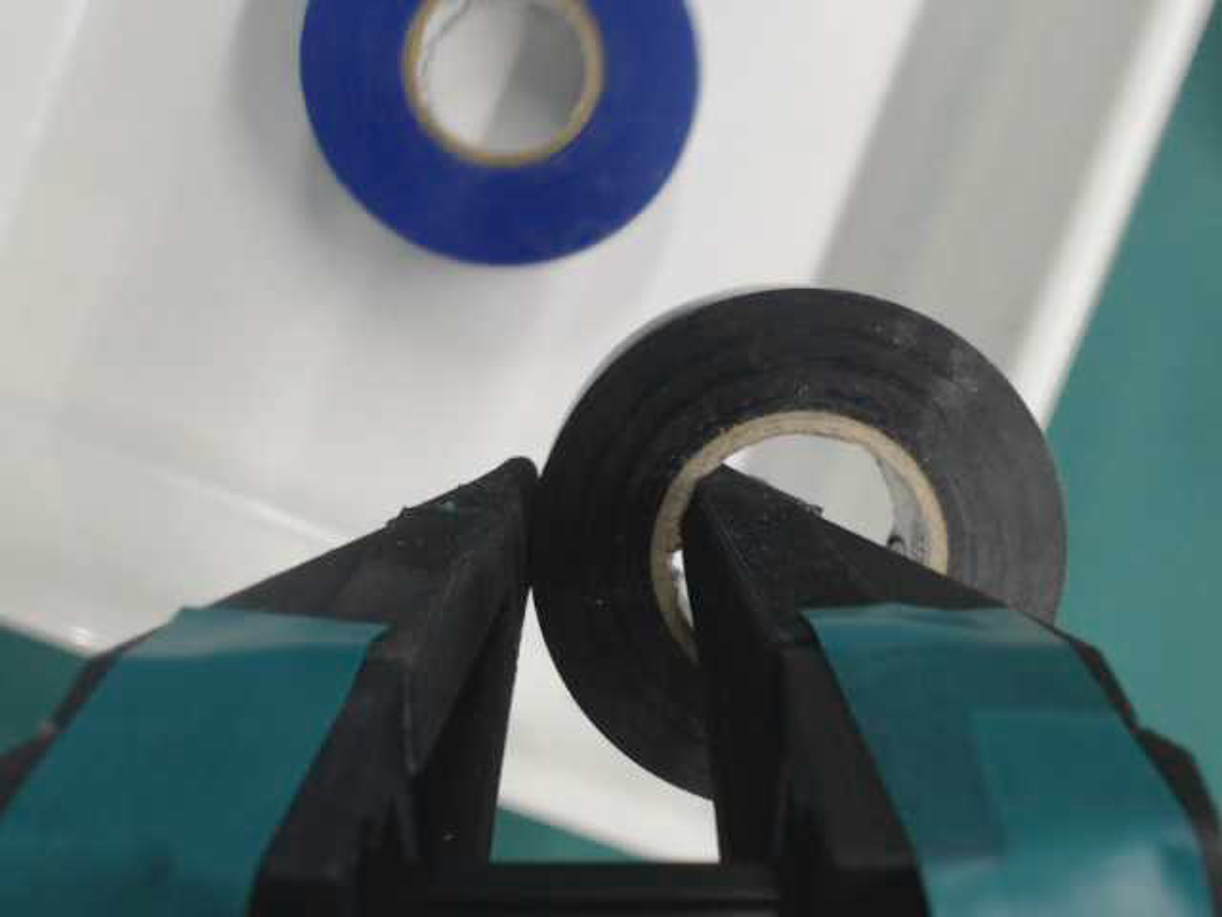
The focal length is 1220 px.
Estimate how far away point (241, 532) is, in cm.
25.0
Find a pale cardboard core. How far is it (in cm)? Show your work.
Location: (503, 75)
Endpoints: (405, 83), (602, 83)
Span in the image = 602 - 405 = 197 px
Real span ≈ 3.6 cm
Distance = focal length * real span / span in the image = 1220 * 3.6 / 197 = 22.3 cm
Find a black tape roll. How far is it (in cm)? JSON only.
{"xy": [837, 363], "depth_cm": 13.7}
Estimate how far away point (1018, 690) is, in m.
0.080
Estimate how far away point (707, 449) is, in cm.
13.9
